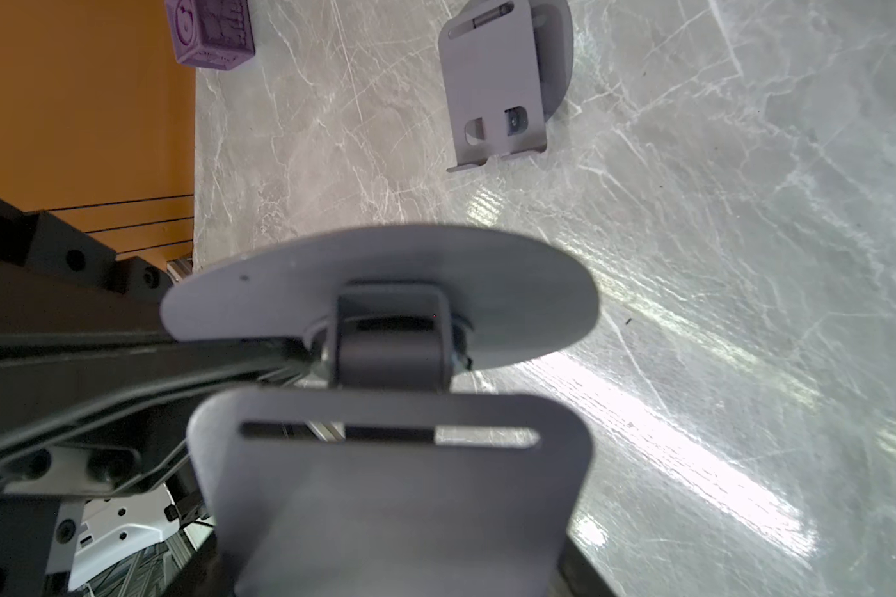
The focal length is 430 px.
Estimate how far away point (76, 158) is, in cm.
52.8
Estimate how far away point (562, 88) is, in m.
0.246
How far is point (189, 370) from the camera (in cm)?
9.2
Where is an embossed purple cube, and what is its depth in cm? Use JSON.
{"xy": [208, 6], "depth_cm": 38.6}
